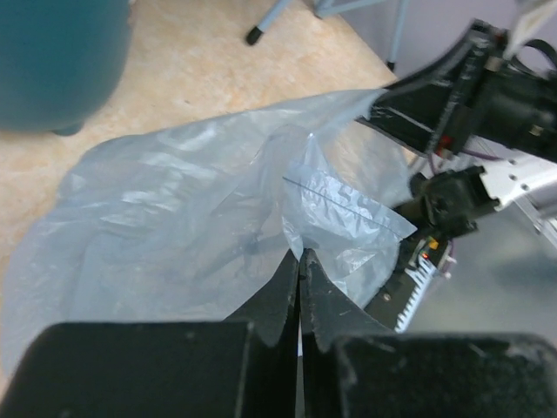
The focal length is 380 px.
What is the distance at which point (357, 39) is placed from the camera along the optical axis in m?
0.695

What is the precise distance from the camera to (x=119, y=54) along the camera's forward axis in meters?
0.359

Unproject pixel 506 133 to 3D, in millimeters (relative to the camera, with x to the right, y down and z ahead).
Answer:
(177, -59, 280)

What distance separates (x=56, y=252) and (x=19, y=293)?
0.045m

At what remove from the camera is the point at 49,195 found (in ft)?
1.323

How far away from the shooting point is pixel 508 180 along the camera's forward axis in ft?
1.483

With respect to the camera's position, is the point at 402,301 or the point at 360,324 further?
the point at 402,301

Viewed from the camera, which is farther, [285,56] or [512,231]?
[512,231]

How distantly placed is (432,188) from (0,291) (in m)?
0.487

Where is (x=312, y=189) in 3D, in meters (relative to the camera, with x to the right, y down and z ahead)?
(0.012, -0.007, 0.138)

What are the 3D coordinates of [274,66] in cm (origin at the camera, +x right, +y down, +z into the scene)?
(-0.5, -22.3, 58.9)

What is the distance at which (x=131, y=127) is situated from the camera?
0.464 m

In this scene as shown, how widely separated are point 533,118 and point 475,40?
2.89 inches

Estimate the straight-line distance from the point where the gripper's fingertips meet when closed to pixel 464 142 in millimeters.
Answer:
213

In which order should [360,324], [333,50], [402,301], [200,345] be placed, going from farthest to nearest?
[333,50], [402,301], [360,324], [200,345]

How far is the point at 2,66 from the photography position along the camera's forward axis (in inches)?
11.24

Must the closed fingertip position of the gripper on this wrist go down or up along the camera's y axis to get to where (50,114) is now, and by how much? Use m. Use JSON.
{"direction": "up", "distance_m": 0.109}

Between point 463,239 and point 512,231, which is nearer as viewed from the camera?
point 463,239

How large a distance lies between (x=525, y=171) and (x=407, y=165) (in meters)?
0.202

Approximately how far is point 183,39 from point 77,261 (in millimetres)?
336

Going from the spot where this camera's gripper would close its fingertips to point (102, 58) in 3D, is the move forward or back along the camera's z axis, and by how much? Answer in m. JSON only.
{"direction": "forward", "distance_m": 0.186}

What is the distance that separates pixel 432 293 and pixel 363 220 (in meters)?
0.490

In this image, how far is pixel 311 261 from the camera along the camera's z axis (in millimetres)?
124

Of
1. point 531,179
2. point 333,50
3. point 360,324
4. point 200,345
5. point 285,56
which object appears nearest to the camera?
point 200,345

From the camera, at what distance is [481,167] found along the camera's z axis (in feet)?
1.521

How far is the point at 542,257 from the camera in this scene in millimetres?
711

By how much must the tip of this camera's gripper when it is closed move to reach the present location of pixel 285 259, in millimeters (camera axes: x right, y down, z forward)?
(-7, -2, -22)
